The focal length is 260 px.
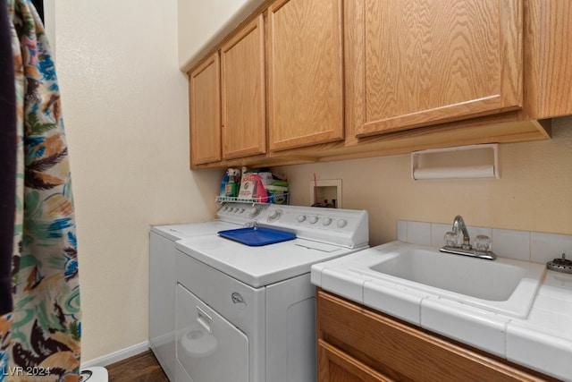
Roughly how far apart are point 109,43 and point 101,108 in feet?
1.55

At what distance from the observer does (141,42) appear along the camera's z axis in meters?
1.96

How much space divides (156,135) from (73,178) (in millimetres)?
611

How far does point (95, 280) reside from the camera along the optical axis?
1.78 m

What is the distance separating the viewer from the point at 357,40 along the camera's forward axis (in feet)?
3.22

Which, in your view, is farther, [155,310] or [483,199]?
[155,310]

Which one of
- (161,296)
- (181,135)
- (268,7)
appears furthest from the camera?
(181,135)

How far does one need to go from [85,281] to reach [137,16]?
1.93 metres

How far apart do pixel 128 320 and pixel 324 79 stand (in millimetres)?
2088

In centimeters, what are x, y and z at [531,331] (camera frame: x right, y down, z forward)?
(49, 28, 52)

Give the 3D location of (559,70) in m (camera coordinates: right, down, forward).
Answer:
(0.64, -0.28, 0.61)

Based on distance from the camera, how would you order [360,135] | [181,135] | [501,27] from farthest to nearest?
1. [181,135]
2. [360,135]
3. [501,27]

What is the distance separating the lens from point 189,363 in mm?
1288

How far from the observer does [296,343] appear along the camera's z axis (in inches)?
37.5

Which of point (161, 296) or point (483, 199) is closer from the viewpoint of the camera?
point (483, 199)

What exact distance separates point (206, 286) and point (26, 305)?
653 millimetres

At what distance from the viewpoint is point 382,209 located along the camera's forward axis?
137 cm

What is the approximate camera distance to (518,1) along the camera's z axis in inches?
25.4

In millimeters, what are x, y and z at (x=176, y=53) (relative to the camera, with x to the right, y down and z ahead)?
(-892, -1122, 2121)

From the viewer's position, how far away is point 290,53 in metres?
1.25

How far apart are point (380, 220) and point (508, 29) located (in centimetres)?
92

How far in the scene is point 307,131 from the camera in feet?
3.92
